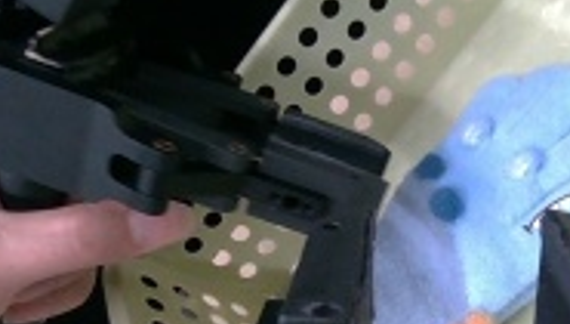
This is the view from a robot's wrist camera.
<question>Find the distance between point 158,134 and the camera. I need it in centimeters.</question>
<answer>I'd say 19.4 cm.</answer>
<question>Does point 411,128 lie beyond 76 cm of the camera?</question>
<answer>nope</answer>
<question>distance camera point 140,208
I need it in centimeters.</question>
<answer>I'd estimate 18.8 cm.</answer>
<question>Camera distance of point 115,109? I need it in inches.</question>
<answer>I'd say 7.3 in.</answer>
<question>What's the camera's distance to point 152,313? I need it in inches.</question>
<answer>Depth: 10.9 in.</answer>
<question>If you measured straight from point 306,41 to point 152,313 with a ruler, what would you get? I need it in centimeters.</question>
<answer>That's roughly 12.8 cm.</answer>
